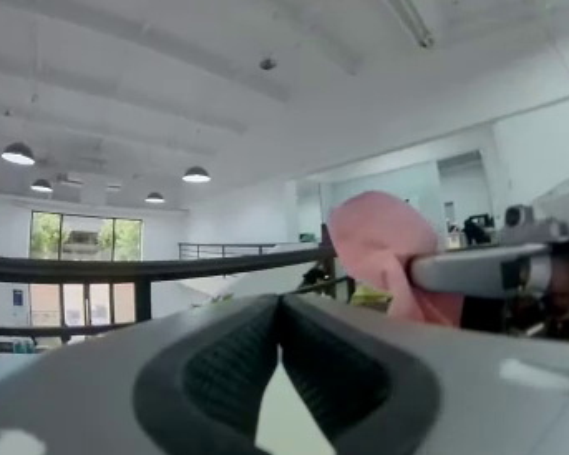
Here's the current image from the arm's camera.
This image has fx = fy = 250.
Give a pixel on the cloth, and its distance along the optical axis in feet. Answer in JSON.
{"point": [375, 246], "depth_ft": 0.6}
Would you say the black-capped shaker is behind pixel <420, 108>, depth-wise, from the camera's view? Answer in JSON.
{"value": null}
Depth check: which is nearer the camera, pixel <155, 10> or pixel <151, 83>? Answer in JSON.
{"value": "pixel <155, 10>"}
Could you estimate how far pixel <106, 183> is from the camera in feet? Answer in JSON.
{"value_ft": 18.4}
